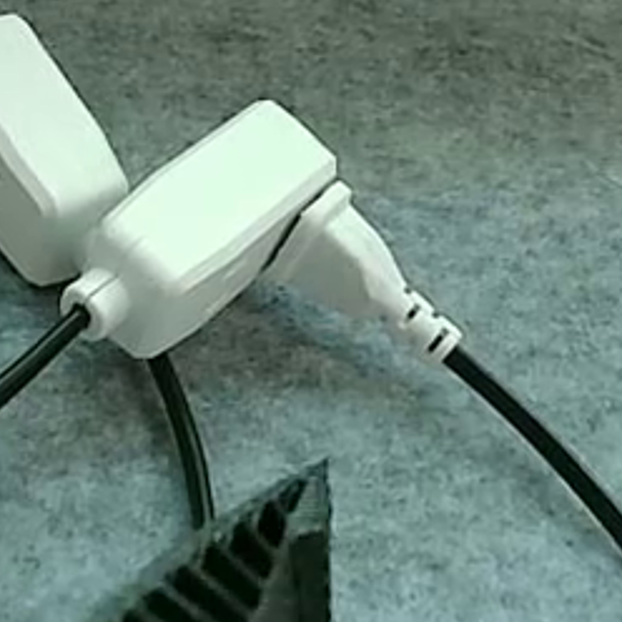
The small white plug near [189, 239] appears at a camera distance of nineteen centimetres.
